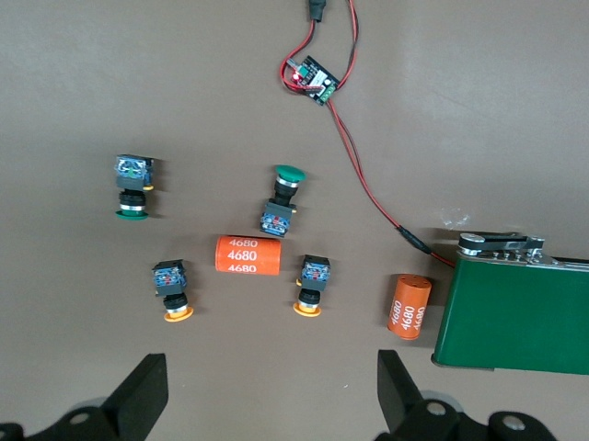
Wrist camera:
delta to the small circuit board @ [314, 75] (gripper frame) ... 3.0 centimeters right, then 21.4 centimeters up, then 27.2 centimeters forward.
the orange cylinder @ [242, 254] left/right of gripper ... Left.
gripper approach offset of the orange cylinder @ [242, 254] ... 28.4 centimeters.
